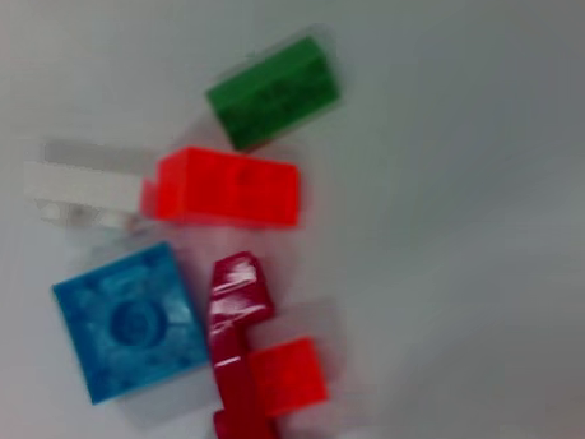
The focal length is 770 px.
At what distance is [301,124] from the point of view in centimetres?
20.9

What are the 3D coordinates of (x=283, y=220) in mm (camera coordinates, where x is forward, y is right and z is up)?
(198, -2, 0)

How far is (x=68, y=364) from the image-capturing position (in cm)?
20.4

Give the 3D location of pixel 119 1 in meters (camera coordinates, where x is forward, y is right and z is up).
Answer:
(0.217, -0.049, 0.062)

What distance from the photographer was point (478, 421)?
196 mm

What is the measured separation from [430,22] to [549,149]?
4.6cm

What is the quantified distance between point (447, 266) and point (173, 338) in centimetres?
7.3

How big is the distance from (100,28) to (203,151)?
0.06 metres

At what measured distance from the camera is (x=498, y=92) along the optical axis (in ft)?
0.68

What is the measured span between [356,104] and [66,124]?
80 mm

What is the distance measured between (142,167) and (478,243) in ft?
0.30

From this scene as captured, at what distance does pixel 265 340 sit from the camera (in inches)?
7.96

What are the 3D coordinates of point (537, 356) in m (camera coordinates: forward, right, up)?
(0.198, 0.061, -0.034)

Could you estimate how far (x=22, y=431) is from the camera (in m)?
0.20

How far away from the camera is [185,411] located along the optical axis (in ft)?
0.66

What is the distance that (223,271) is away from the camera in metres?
0.19

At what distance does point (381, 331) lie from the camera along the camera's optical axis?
20.0 cm
